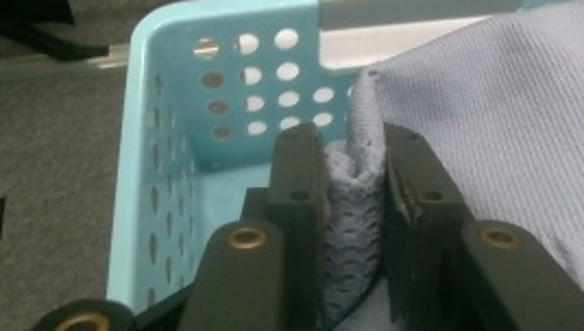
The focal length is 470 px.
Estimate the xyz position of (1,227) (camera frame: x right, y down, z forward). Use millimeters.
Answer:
(-562, 119, 929)

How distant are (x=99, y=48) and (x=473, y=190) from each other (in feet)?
3.945

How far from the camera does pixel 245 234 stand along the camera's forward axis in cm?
7.5

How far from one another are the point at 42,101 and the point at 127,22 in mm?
313

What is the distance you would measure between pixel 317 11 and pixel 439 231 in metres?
0.118

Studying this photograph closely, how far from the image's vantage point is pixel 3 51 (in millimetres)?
1162

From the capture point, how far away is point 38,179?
0.984 metres

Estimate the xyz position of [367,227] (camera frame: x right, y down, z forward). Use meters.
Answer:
(0.015, 0.012, 0.093)

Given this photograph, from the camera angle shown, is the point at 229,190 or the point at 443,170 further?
the point at 229,190

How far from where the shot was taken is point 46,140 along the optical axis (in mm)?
1035

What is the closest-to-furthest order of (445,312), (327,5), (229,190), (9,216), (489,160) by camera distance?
(445,312) < (489,160) < (327,5) < (229,190) < (9,216)

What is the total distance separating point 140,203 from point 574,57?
127 mm

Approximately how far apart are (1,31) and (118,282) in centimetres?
114.0

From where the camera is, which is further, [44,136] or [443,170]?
[44,136]

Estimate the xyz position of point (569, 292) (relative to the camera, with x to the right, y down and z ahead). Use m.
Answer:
(0.035, 0.016, 0.060)

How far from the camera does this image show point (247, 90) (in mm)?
194

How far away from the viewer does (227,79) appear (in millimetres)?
187

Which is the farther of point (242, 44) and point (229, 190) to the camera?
point (229, 190)

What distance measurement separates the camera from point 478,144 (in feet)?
0.389

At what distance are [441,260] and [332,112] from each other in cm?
14.0

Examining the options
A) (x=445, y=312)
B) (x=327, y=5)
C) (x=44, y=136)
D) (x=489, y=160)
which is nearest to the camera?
(x=445, y=312)

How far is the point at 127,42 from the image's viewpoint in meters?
1.207

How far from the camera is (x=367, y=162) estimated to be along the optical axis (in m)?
0.097
